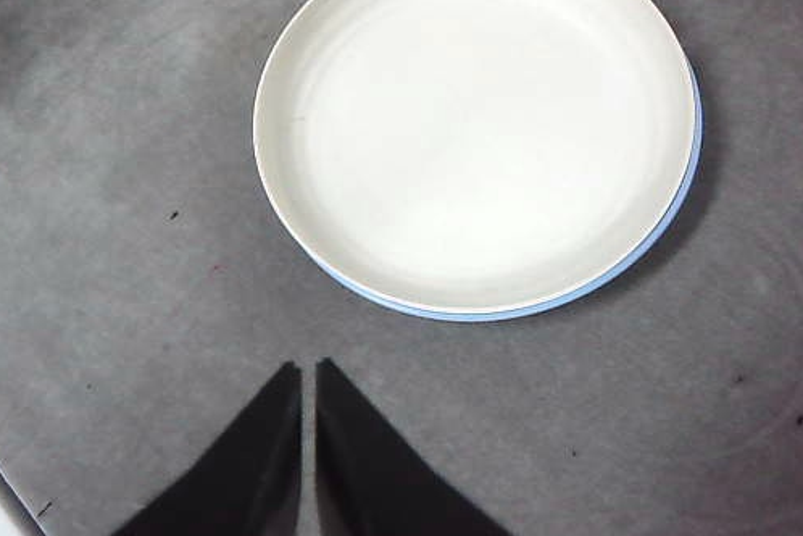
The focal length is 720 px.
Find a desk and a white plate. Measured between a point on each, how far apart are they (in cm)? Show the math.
Desk: pixel (36, 150), depth ≈ 44.9 cm
White plate: pixel (476, 117), depth ≈ 36.7 cm
Gap across the image ≈ 25.2 cm
Depth gap = 44.9 - 36.7 = 8.2 cm
Total distance = √(gap across the image² + depth gap²) = √(25.2² + 8.2²) = 26.5 cm
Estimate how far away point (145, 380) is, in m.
0.37
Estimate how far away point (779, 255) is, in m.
0.31
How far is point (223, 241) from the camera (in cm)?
38.7
